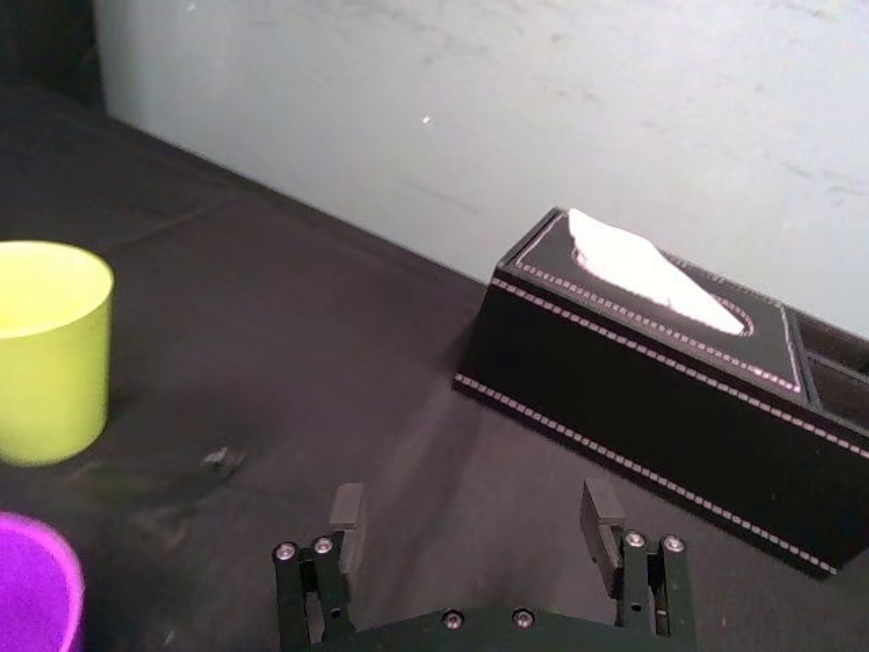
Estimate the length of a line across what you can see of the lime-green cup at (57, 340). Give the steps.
Real span ≈ 9.6 cm
Opposite edges: (57, 243), (57, 461)
Apparent span = 461 - 243 = 218 px
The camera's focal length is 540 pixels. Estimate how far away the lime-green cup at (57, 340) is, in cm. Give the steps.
Distance = focal length × real span / apparent span = 540 × 9.6 / 218 = 23.8 cm
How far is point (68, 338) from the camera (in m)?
0.201
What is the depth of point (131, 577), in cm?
20.8
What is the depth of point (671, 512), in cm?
31.1
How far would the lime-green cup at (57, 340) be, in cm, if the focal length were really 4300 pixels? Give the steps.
Distance = focal length × real span / apparent span = 4300 × 9.6 / 218 = 189.4 cm
